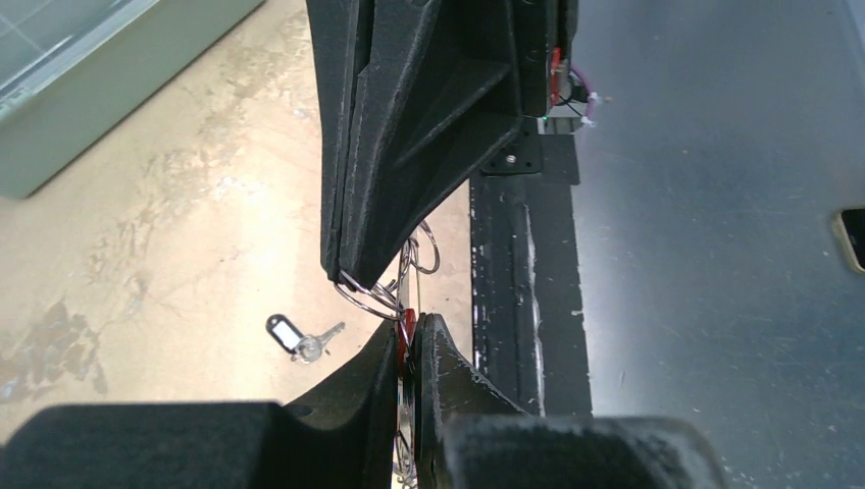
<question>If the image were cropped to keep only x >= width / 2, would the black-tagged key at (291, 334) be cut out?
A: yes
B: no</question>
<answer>A</answer>
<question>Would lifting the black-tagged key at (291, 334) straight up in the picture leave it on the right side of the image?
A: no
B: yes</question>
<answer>A</answer>
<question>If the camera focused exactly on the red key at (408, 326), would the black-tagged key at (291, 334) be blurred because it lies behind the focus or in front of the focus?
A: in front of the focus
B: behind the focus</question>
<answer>B</answer>
